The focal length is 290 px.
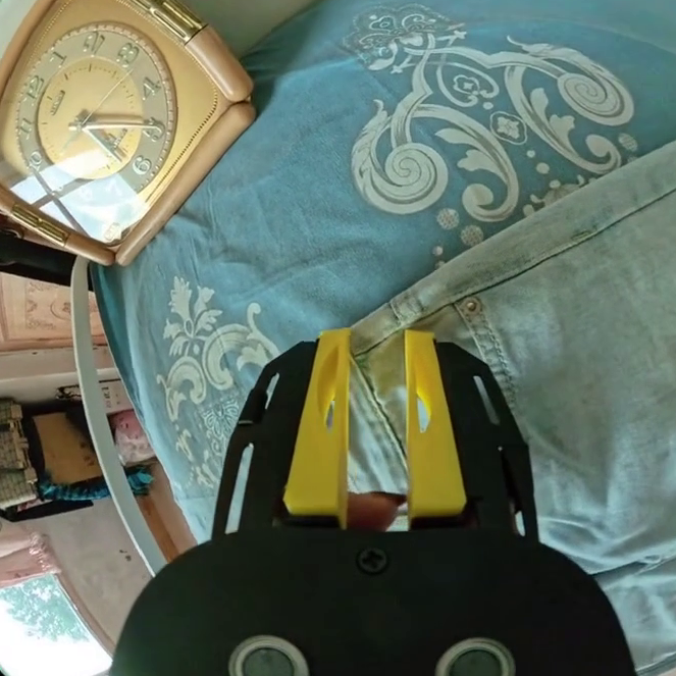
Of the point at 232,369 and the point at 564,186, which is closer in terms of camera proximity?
the point at 564,186

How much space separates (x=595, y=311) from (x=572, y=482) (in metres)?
0.13

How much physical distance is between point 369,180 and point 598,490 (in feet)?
1.03

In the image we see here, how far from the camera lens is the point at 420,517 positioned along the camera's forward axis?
5.9 centimetres

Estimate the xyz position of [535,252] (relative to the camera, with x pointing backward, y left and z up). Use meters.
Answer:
(-0.161, -0.133, 0.060)

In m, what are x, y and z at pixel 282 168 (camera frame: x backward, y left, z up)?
(-0.268, 0.061, 0.174)

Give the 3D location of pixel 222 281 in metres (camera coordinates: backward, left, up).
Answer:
(-0.317, 0.134, 0.064)

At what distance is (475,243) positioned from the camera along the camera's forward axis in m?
0.18

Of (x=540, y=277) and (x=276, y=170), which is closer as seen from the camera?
(x=540, y=277)

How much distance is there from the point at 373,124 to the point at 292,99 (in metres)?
0.12

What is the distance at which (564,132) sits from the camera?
13.9 cm

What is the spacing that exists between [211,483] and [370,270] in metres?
0.36

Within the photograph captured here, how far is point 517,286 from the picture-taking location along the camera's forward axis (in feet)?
0.56

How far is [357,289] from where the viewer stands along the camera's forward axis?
0.23m

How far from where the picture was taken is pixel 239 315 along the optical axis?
1.005 ft

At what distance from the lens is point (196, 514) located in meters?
0.40

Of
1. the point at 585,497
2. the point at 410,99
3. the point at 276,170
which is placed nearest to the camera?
the point at 585,497

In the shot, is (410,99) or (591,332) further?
(410,99)

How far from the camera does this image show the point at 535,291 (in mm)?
164

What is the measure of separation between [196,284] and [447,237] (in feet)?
0.99

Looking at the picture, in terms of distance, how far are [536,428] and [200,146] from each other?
0.46m

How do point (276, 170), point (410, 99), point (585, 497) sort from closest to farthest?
1. point (585, 497)
2. point (410, 99)
3. point (276, 170)

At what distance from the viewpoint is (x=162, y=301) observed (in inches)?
15.37
